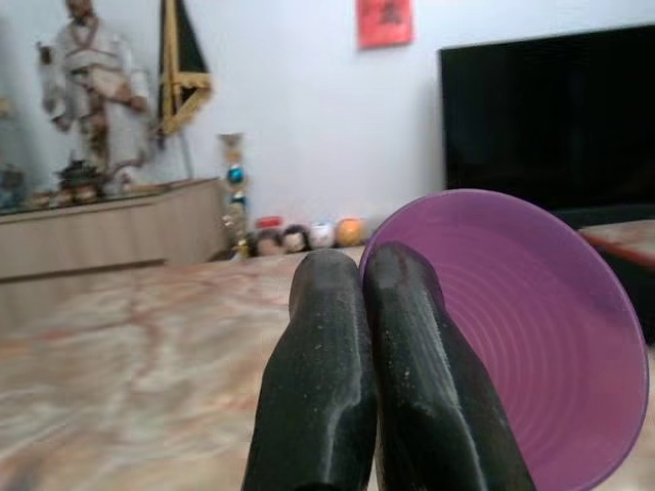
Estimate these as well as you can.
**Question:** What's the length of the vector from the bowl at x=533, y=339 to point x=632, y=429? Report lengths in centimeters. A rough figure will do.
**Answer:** 3

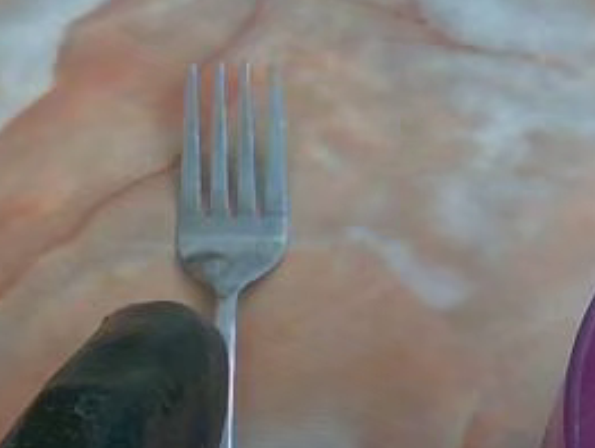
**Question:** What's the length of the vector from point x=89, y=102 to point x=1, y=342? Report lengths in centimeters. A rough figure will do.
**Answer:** 7

